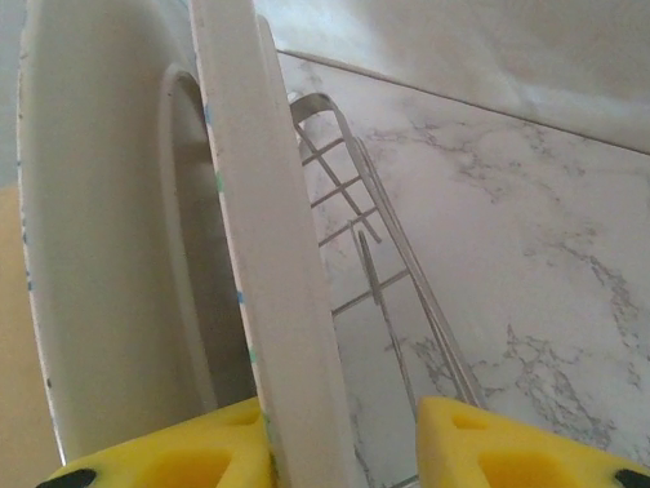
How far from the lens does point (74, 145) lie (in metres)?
0.09

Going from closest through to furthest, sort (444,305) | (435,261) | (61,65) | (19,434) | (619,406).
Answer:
1. (61,65)
2. (19,434)
3. (619,406)
4. (444,305)
5. (435,261)

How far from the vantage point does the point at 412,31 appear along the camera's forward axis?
0.36 meters

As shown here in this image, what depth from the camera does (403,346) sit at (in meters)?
0.30

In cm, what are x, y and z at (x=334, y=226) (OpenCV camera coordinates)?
(0.8, -1.4, 39.3)

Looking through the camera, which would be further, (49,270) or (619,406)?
(619,406)

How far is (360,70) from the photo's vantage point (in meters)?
0.50

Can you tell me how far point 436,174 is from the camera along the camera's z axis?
1.185 ft

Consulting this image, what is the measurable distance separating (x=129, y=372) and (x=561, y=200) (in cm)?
27.1

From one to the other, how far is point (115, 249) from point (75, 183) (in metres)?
0.01

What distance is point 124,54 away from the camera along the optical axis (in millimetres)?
113

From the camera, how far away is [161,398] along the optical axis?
0.09m

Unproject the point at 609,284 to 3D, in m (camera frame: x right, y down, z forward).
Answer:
(0.144, 0.021, 0.249)

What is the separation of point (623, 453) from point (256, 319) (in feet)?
0.68

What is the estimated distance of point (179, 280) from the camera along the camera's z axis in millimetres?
106

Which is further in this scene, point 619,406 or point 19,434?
point 619,406

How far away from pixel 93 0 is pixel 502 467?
116mm

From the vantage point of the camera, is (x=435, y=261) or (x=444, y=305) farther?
(x=435, y=261)

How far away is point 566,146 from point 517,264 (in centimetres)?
8.9

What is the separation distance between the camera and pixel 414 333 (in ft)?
0.98

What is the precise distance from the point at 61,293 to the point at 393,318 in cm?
25.1

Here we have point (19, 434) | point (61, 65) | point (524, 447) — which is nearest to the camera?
point (524, 447)

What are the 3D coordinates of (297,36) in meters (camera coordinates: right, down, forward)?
(-0.031, -0.232, 0.562)
